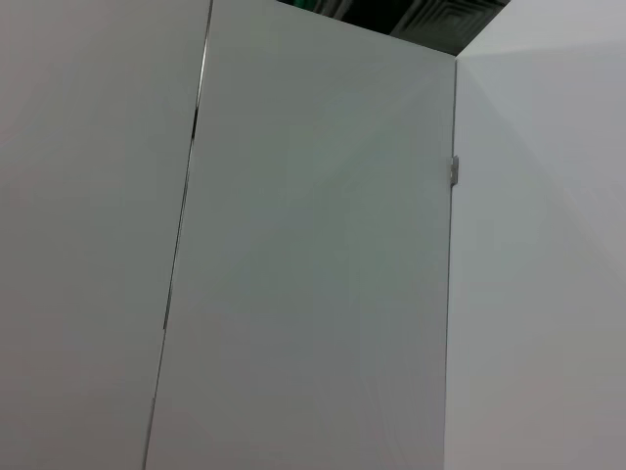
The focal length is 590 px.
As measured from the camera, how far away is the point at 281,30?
0.763 m

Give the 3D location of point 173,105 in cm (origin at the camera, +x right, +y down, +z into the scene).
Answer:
(-17.3, -15.6, 70.6)

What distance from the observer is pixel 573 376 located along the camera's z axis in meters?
0.571

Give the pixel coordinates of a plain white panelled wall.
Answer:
[313,274]

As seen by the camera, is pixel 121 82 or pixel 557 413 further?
pixel 121 82

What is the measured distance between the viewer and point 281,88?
749 millimetres

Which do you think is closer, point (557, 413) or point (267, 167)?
point (557, 413)

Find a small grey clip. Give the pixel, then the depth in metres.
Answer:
[453, 170], 0.810 metres

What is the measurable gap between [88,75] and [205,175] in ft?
0.563

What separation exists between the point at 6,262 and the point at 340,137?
413 mm

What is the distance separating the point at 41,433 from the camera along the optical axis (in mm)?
626

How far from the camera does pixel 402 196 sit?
0.780 metres

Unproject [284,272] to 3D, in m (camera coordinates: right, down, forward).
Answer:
(-0.043, 0.044, 0.719)

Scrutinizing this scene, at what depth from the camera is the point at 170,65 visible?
71.2cm

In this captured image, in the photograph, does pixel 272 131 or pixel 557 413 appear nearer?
pixel 557 413

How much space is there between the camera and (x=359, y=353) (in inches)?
28.94

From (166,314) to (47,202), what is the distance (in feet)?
0.585

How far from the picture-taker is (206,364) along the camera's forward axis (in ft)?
2.231

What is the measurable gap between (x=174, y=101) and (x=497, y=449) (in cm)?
54.3
